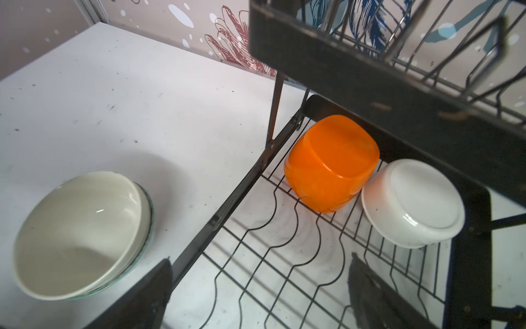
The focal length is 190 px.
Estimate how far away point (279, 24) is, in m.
0.065
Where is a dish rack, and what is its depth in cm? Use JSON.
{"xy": [338, 280], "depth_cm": 24.2}
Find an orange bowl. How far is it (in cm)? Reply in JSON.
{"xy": [331, 161], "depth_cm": 21.5}
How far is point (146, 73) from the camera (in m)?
0.411
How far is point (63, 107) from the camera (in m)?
0.348
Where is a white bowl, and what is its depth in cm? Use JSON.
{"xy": [81, 238], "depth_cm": 22.2}
